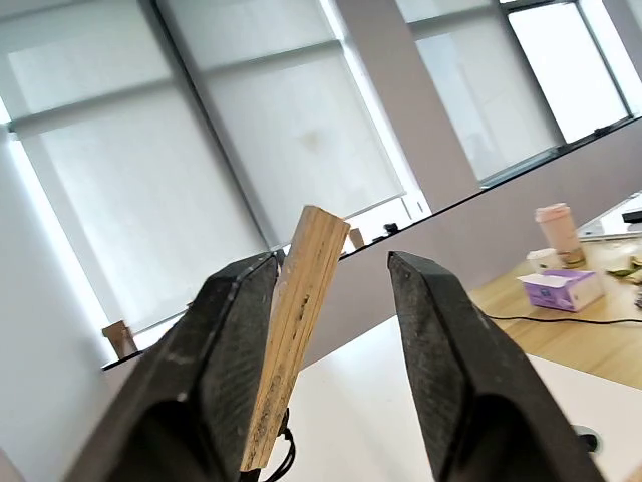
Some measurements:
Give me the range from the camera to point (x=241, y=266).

0.081 metres

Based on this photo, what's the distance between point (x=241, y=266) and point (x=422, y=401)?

0.055 metres

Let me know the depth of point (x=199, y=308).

0.065 metres

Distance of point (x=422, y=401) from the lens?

0.071 metres

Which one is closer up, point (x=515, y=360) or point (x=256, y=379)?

Point (x=515, y=360)

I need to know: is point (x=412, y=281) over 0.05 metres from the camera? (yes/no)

Yes

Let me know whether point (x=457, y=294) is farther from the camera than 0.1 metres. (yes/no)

No

